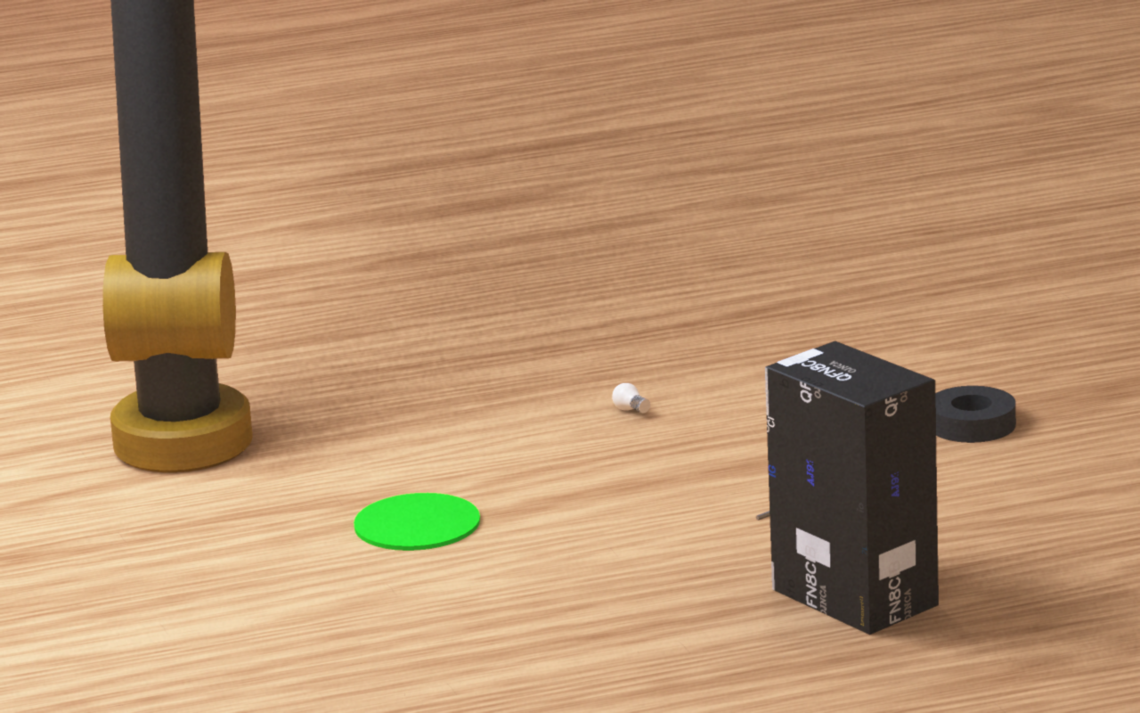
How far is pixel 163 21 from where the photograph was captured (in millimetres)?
2961

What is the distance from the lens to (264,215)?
355.9 cm

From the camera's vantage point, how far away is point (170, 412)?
9.940 ft

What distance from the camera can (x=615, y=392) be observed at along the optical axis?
308.9 cm

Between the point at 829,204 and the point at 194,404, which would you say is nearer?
the point at 194,404

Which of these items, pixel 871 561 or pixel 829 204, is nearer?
pixel 871 561

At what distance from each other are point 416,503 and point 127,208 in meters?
0.323

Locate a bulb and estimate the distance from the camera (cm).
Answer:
[630, 398], 308.1 cm

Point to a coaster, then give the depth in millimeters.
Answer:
(417,521), 2911 millimeters

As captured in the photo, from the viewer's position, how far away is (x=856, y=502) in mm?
2678

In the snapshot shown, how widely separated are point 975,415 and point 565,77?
3.259ft

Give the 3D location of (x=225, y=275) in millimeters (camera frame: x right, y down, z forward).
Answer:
(-268, -63, 3021)

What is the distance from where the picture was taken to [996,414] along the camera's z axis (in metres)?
3.005

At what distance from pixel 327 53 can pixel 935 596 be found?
1441 millimetres

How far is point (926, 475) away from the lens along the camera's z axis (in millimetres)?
2700

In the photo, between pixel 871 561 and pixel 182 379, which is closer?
pixel 871 561

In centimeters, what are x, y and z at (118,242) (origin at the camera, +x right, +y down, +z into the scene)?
(-40.8, -10.3, 351.1)

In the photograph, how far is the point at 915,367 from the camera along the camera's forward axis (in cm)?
315.0

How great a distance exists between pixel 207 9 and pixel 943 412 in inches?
54.99
